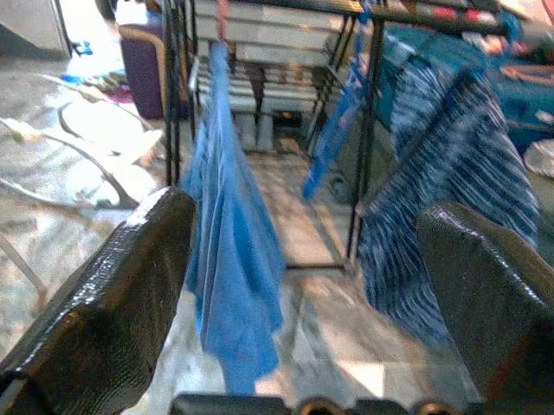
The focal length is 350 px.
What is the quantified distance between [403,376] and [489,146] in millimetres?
649

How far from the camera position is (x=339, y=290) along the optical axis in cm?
107.2

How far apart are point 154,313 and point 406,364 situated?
0.987 metres

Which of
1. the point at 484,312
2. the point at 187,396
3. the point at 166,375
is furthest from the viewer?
the point at 166,375

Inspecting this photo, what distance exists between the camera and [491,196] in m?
0.491

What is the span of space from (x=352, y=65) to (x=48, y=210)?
3.466ft

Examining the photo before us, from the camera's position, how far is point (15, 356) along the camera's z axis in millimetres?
54

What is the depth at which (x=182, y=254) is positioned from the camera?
3.32 inches

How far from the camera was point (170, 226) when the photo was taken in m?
0.077

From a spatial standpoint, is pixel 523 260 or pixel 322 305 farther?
pixel 322 305

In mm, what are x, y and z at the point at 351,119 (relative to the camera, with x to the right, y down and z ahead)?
(188, -210, 884)

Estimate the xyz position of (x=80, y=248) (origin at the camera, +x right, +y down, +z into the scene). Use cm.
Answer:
(-59.0, 13.7, 105.2)

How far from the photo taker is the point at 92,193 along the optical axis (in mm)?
1255

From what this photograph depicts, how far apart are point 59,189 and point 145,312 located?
4.596 feet

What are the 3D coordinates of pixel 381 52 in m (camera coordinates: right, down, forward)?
(0.236, -0.343, 0.796)

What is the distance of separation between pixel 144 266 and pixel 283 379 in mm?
880

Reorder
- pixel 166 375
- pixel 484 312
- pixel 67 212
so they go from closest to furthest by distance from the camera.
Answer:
pixel 484 312, pixel 166 375, pixel 67 212

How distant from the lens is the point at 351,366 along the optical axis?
2.907ft

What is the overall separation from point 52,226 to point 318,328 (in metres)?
0.879

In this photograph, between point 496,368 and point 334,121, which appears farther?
point 334,121

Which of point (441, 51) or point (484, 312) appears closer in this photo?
point (484, 312)

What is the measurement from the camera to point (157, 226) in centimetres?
7.4

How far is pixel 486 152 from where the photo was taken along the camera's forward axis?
1.596 ft
